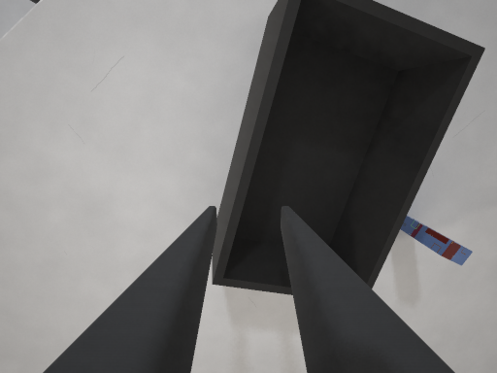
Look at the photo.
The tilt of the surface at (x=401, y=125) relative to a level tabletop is 90 deg.
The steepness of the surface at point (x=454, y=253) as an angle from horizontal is 0 deg.
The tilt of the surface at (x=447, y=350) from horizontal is 0 deg.
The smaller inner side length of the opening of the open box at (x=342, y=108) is 10.4 cm.
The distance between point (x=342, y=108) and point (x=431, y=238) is 12.5 cm.
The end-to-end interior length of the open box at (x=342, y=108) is 16.7 cm.
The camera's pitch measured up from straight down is 19 deg.
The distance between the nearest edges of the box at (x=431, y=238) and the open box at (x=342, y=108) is 4.6 cm.
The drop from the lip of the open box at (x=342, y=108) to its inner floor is 5.9 cm.
